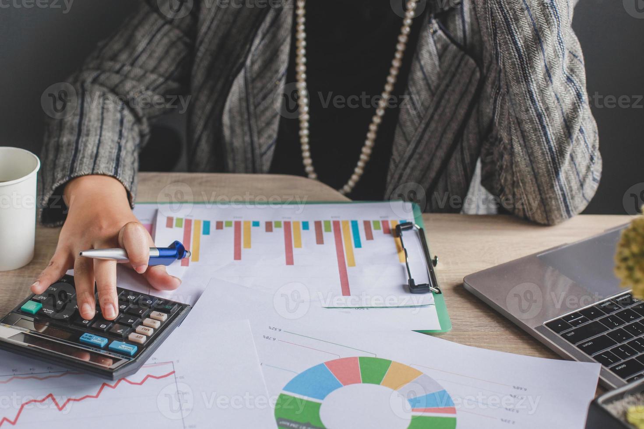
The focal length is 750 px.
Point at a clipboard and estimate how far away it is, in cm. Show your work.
Pixel: (429, 260)
Opposite edges: (138, 203), (441, 291)
Span in pixels = √((441 - 138)² + (291 - 203)²) = 316 px
Real span ≈ 32.0 cm
Depth = focal length · real span / span in pixels = 750 · 32.0 / 316 = 75.9 cm
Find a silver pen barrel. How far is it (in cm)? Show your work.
Pixel: (113, 254)
Opposite edges: (79, 254), (158, 253)
Span in pixels = √((158 - 79)² + (254 - 253)²) = 79 px
Real span ≈ 7.7 cm
Depth = focal length · real span / span in pixels = 750 · 7.7 / 79 = 73.1 cm
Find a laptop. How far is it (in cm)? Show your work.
Pixel: (572, 305)
Opposite edges: (499, 265), (643, 346)
Span in pixels = √((643 - 499)² + (346 - 265)²) = 165 px
Real span ≈ 16.5 cm
Depth = focal length · real span / span in pixels = 750 · 16.5 / 165 = 75.0 cm
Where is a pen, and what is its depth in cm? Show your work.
Pixel: (154, 254)
Opposite edges: (80, 254), (189, 254)
Span in pixels = 189 - 80 = 109 px
Real span ≈ 11.0 cm
Depth = focal length · real span / span in pixels = 750 · 11.0 / 109 = 75.7 cm
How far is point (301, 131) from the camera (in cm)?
109.0
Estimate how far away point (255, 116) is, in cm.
106.1
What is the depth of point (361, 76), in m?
1.055
